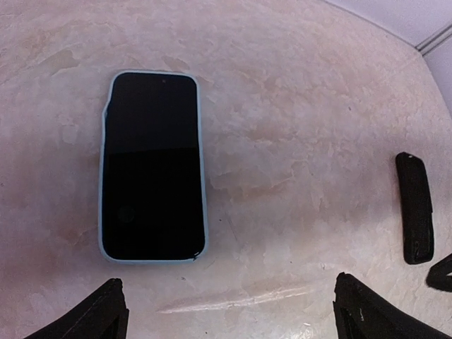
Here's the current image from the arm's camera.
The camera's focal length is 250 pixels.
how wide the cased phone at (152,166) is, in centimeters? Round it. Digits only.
7
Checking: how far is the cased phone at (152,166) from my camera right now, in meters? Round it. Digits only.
0.17
